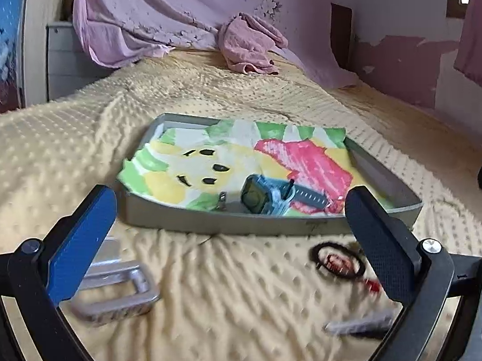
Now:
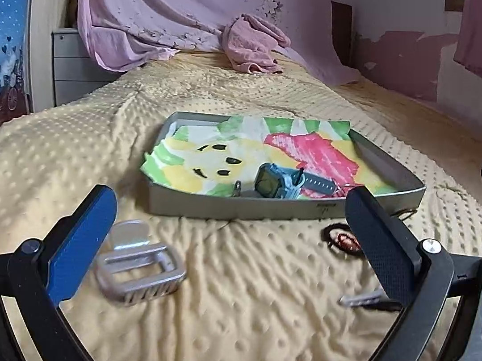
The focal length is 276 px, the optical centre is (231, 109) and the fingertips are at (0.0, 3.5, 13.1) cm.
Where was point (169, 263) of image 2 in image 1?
[143, 282]
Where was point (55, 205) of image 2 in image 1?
[29, 212]
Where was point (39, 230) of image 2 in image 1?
[9, 237]
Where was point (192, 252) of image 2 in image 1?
[169, 269]
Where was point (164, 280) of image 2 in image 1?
[134, 303]
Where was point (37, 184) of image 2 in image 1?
[12, 188]
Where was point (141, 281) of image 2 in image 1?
[110, 303]
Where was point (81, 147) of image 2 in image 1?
[61, 149]
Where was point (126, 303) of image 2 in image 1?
[94, 323]
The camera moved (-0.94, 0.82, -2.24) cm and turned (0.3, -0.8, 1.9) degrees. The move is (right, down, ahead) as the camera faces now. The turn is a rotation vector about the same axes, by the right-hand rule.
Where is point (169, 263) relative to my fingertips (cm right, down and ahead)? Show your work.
In image 1: (143, 282)
Lens distortion: too large to triangulate
Depth ≈ 17.7 cm
Right of the camera ≈ -4.5 cm
Down from the camera ≈ 11.4 cm
From the fingertips = (right, down, depth) - fingertips = (-4.5, 11.4, 17.7) - (0.0, 3.5, 13.1) = (-4.5, 7.9, 4.6) cm
Between the fingers? no
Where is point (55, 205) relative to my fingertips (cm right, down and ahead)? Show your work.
In image 1: (29, 212)
Lens distortion: too large to triangulate
Depth ≈ 21.0 cm
Right of the camera ≈ -16.5 cm
Down from the camera ≈ 9.1 cm
From the fingertips = (right, down, depth) - fingertips = (-16.5, 9.1, 21.0) - (0.0, 3.5, 13.1) = (-16.5, 5.6, 7.9) cm
Between the fingers? no
